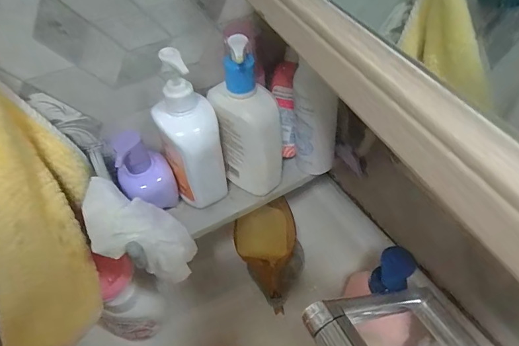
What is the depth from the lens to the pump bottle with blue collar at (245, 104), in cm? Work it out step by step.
Opposite edges: (227, 37), (266, 194)
True span across the line of sight: about 17.1 cm
Span in the image = sqrt((266 - 227)^2 + (194 - 37)^2) = 162 px
Focal length: about 380 px
Distance = focal length * true span / span in the image = 380 * 17.1 / 162 = 40.1 cm
